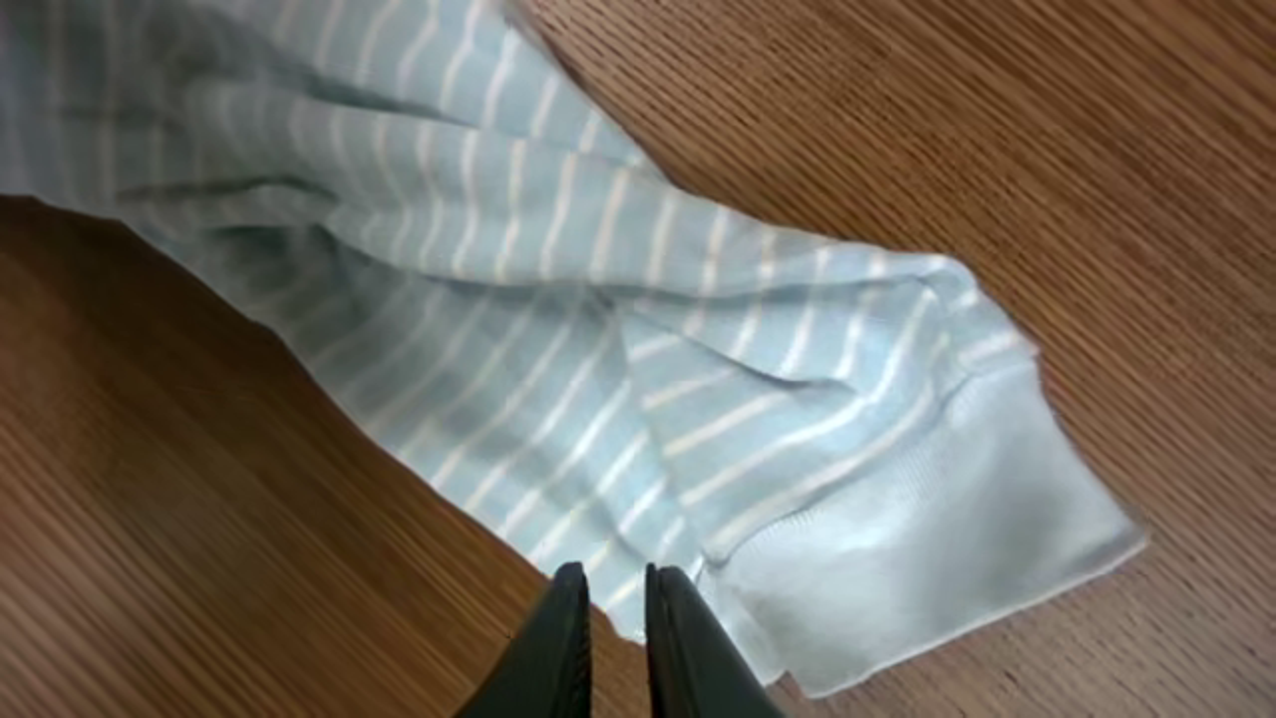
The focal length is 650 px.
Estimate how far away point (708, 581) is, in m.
0.144
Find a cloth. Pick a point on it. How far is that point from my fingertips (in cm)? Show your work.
Where the fingertips would meet: pixel (630, 594), depth ≈ 9.5 cm
Cloth: pixel (698, 389), depth ≈ 13.5 cm
Ahead = object depth - fingertip depth = 13.5 - 9.5 = 4.0 cm
Right of the fingertips ≈ 1.4 cm
Down from the fingertips ≈ -2.8 cm
Distance = √(ahead² + right² + down²) = √(4.0² + 1.4² + (-2.8)²) = 5.1 cm
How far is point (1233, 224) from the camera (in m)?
0.125
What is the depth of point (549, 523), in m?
0.152
